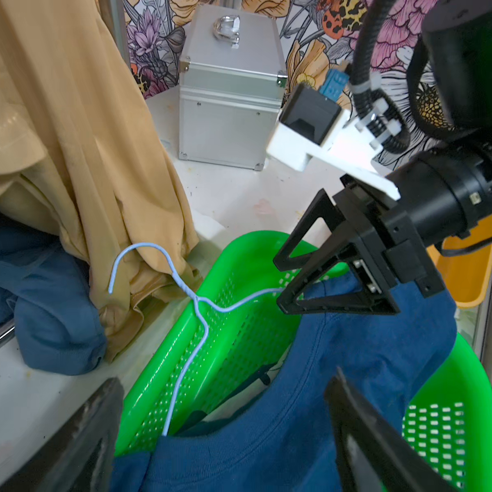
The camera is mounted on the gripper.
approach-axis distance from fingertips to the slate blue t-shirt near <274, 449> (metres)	0.06
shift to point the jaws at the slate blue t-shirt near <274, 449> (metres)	0.03 right, 0.14 down
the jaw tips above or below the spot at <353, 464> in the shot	above
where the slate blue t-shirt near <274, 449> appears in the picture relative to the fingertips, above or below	below
